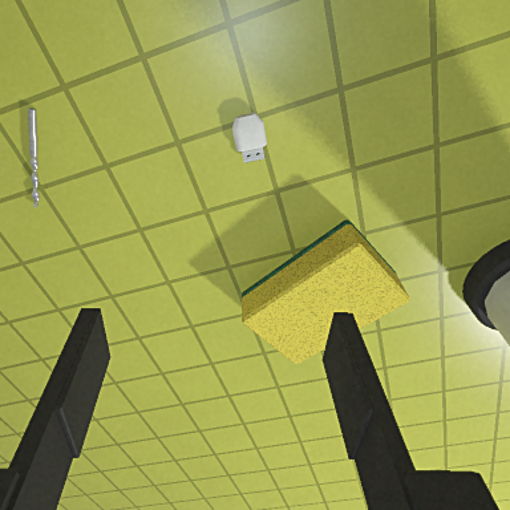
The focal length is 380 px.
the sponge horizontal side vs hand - right
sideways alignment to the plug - right by 1.9 centimeters
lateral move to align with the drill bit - left by 12.8 centimeters
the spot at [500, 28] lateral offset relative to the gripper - right by 15.9 centimeters
